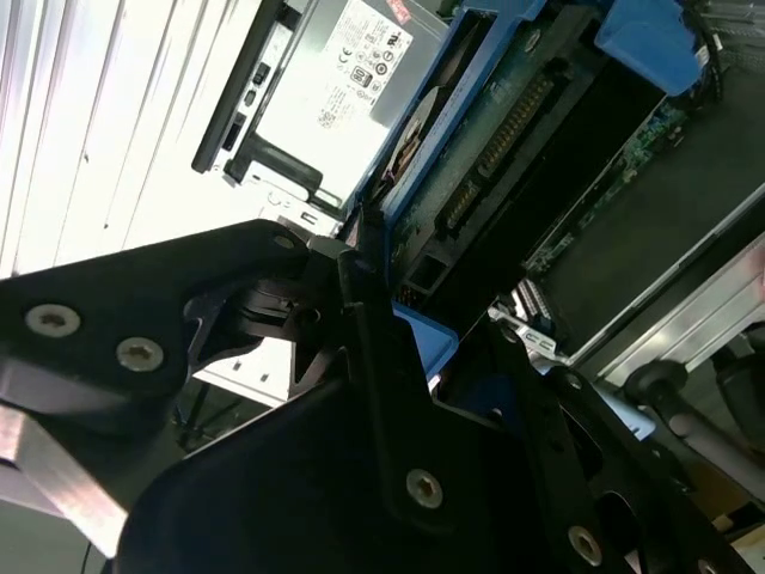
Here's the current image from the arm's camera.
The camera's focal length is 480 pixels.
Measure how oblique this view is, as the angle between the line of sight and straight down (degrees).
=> 33
